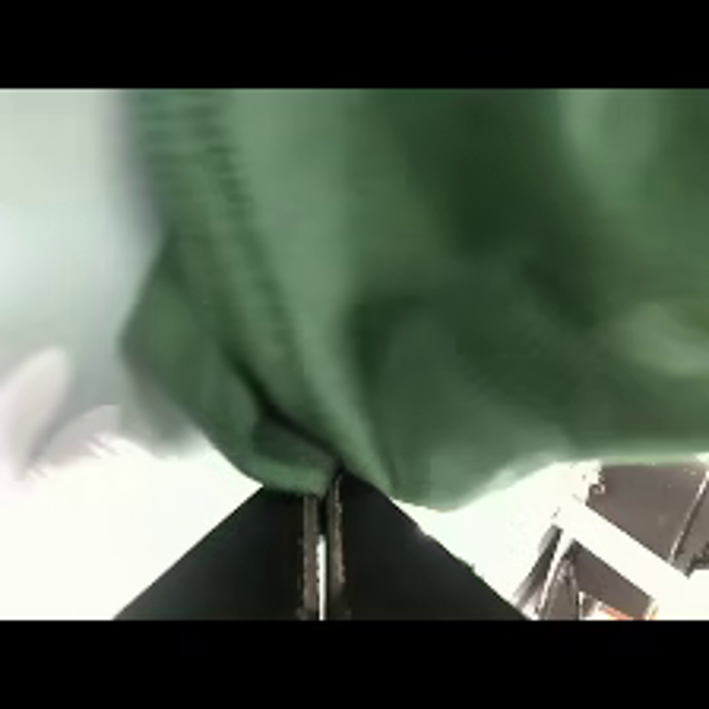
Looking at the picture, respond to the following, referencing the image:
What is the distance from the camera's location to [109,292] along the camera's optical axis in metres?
0.14

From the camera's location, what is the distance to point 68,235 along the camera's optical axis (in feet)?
0.41

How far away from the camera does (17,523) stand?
0.14 meters

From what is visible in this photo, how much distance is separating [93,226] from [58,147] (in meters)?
0.01

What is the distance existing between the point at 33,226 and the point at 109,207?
0.046ft

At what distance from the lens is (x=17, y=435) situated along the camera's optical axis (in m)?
0.13

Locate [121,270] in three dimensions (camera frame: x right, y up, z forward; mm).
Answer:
(-37, 17, 135)

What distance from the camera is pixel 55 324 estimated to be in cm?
12.9

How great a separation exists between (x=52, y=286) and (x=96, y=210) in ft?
0.05

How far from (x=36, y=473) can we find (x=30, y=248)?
0.139 feet

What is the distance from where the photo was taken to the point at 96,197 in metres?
0.13

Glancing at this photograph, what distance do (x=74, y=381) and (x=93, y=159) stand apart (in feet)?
0.13

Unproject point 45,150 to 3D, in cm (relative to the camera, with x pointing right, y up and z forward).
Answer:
(-4.3, 3.3, 11.6)

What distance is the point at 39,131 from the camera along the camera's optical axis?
11.4 cm

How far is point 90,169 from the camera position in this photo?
0.12 metres

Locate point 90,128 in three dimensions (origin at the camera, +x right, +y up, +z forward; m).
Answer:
(-0.038, 0.038, 0.120)

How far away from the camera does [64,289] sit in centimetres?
12.7
